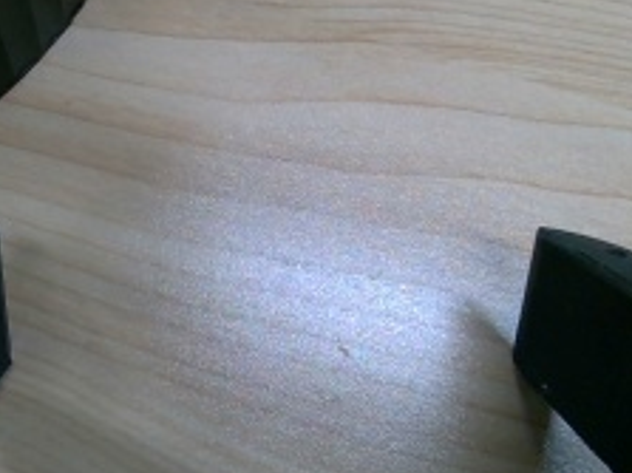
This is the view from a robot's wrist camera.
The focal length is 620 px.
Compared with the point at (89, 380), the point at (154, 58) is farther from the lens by 3 centimetres.
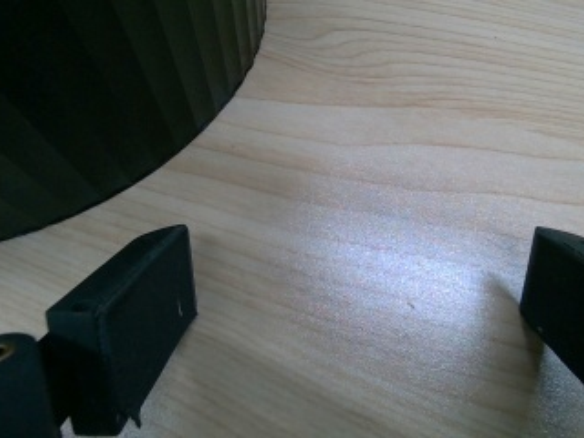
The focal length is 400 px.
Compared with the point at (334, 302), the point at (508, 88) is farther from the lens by 3 centimetres.
